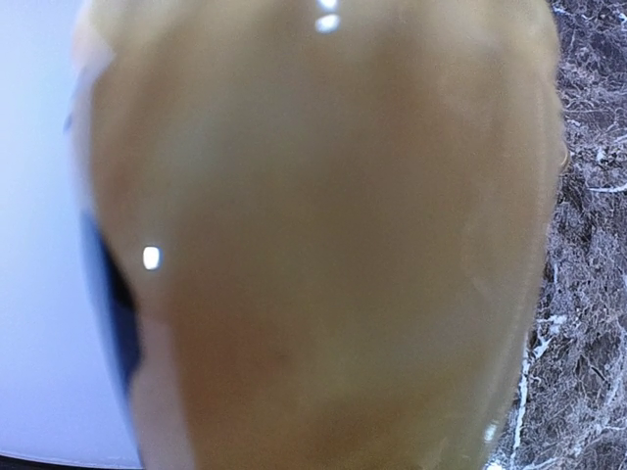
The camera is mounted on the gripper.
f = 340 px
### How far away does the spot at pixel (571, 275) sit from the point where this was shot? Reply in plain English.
Close to 22.9 cm.

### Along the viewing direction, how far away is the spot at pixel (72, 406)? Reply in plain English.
It's roughly 44.5 cm from the lens.

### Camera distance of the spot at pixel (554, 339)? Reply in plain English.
The camera is 22.5 cm from the spot at pixel (554, 339).

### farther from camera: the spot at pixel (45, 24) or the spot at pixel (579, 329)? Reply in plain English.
It's the spot at pixel (45, 24).

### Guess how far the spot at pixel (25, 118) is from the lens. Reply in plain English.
37.5 cm.

